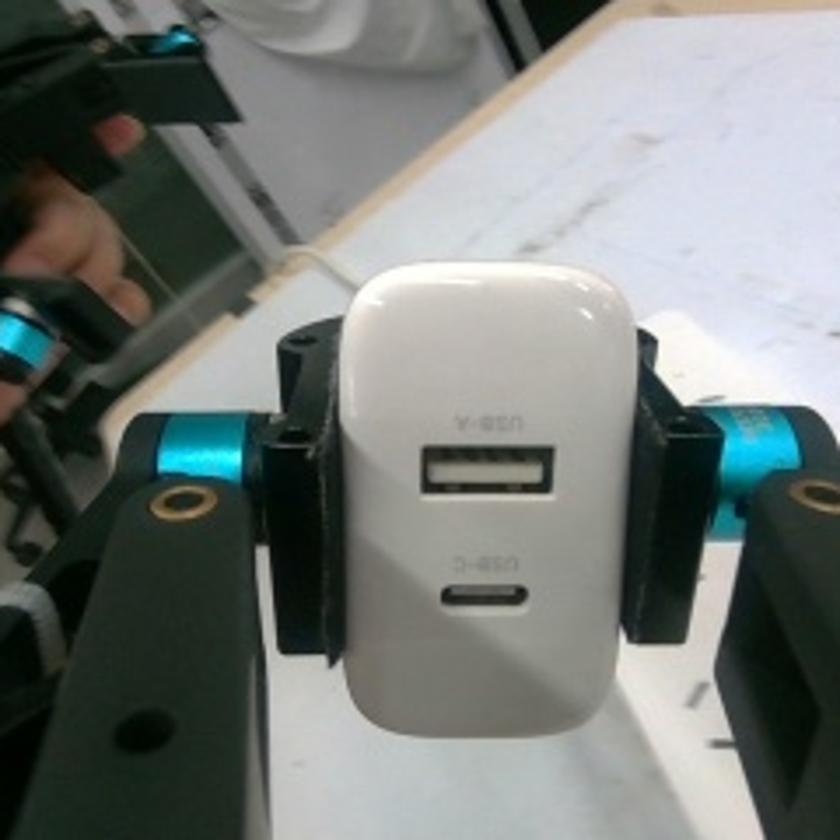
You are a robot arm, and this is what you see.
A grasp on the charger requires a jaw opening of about 0.03 m.
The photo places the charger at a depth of 0.09 m.
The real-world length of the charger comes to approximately 0.06 m.
